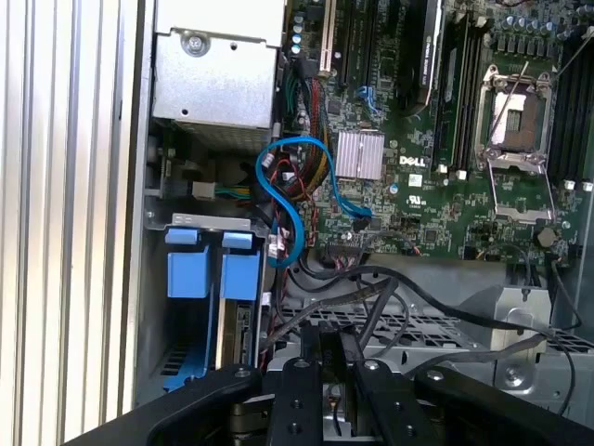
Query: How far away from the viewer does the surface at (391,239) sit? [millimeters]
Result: The distance between the lens and the surface at (391,239) is 362 millimeters.
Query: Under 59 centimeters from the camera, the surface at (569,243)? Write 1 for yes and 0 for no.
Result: 1
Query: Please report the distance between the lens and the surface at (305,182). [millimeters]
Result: The estimated depth of the surface at (305,182) from the camera is 292 millimeters.
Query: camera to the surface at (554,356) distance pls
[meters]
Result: The depth of the surface at (554,356) is 0.302 meters.
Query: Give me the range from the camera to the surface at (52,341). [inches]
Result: From the viewpoint of this photo, the surface at (52,341) is 13.7 inches away.
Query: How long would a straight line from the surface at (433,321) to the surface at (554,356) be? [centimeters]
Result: The vector from the surface at (433,321) to the surface at (554,356) has a length of 9.9 centimeters.
